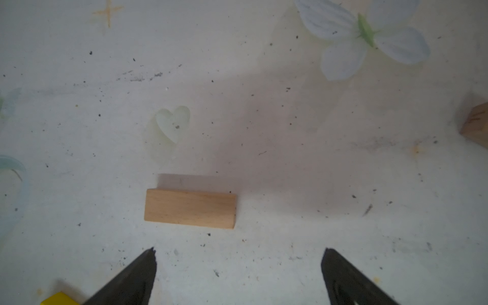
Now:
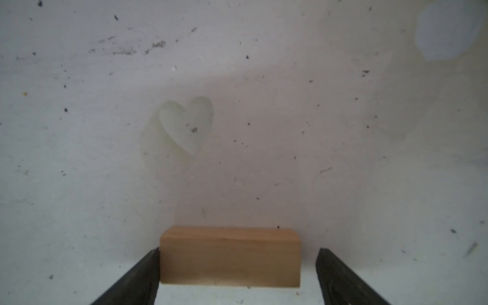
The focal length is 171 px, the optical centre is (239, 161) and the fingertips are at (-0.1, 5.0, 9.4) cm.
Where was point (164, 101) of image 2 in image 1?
[159, 109]
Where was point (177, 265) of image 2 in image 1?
[155, 208]
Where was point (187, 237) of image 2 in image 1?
[166, 191]
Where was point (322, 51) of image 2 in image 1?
[260, 76]
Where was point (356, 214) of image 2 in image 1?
[283, 183]
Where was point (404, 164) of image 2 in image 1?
[316, 148]
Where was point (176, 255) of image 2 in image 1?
[155, 201]
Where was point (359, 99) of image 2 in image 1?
[284, 106]
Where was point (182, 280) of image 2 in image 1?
[158, 218]
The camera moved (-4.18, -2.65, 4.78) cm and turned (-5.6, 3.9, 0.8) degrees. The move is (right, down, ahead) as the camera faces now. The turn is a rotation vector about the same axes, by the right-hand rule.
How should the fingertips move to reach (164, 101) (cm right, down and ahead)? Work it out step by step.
Match in image 1: (159, 109)
Lens distortion: small
Corrected for the turn = (159, 109) rotated by (5.6, -3.9, -0.8) degrees = (140, 89)
Disparity in x = 140 - 164 = -24 px
Pixels from centre = 140 - 239 = -99 px
Depth = (focal length × move right - pixels from centre × move ahead) / disparity = (171 × (-4.18) - (-99) × 4.78) / (-24) = (-714.78 - (-473.22)) / (-24) = -241.56 / (-24) = 10.1 cm
Right of the camera ≈ -4.5 cm
Down from the camera ≈ -3.3 cm
Offset = (right, down, depth) - fingertips = (-4.5, -3.3, 10.1) - (-0.1, 5.0, 9.4) = (-4.4, -8.3, 0.7) cm
Between the fingers? no
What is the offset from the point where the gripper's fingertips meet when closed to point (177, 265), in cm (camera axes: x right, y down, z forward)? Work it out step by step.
Match in image 1: (155, 208)
Lens distortion: small
Corrected for the turn = (155, 208) rotated by (5.6, -3.9, -0.8) degrees = (143, 193)
Disparity in y = 193 - 265 = -72 px
Pixels from centre = 193 - 161 = 32 px
Depth = (focal length × move down - pixels from centre × move ahead) / disparity = (171 × (-2.65) - 32 × 4.78) / (-72) = (-453.15 - 152.96) / (-72) = -606.11 / (-72) = 8.4 cm
Right of the camera ≈ -3.1 cm
Down from the camera ≈ 4.8 cm
Offset = (right, down, depth) - fingertips = (-3.1, 4.8, 8.4) - (-0.1, 5.0, 9.4) = (-3.0, -0.2, -1.0) cm
Between the fingers? maybe
